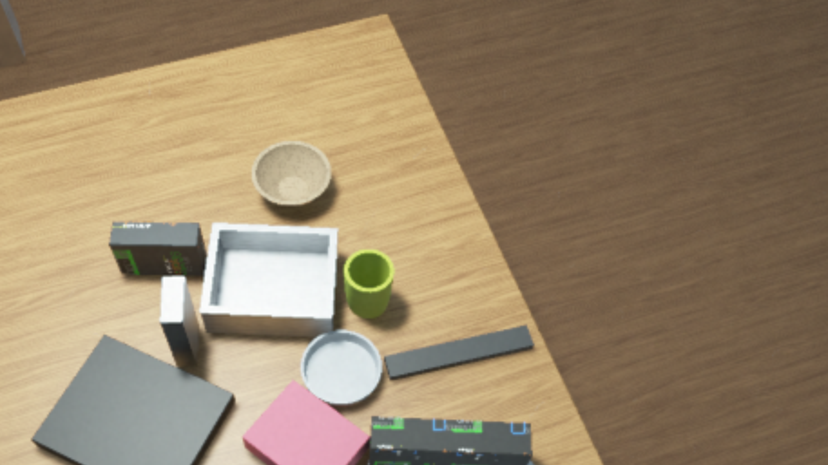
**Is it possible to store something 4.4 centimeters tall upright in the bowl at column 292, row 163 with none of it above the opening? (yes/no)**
No

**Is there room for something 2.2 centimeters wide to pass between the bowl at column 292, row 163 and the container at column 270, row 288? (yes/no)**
Yes

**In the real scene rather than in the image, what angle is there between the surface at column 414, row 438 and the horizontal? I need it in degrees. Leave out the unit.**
0

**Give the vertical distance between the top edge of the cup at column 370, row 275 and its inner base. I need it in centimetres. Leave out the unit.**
6.3

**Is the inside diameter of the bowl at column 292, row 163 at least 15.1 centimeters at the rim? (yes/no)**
No

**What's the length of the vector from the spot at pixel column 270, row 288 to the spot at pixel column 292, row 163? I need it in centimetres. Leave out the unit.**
16.3

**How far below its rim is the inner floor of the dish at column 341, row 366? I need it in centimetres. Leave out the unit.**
1.5

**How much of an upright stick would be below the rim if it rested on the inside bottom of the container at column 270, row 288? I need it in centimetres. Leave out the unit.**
3.8

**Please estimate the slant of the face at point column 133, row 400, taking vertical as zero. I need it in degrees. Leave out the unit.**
90

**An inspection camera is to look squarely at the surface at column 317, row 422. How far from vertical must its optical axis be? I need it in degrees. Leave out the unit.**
0

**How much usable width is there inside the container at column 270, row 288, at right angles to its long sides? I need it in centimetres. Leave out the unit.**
9.2

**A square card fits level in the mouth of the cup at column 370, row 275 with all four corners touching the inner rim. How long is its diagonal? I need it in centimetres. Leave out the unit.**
4.3

